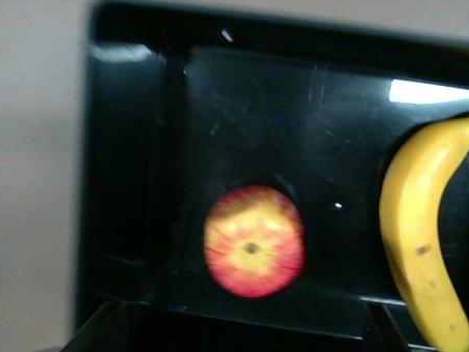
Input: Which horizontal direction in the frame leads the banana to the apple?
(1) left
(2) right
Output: 1
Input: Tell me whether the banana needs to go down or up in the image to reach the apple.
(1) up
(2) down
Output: 2
